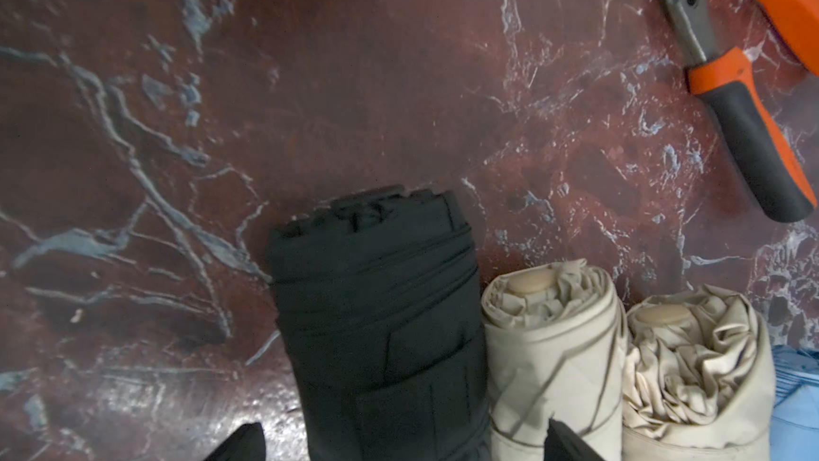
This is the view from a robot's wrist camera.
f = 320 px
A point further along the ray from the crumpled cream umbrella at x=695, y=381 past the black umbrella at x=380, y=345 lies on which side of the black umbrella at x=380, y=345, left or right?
left
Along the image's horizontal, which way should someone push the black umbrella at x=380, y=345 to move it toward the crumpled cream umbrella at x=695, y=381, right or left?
right
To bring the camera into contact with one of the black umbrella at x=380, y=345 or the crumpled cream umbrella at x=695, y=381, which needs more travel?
the crumpled cream umbrella
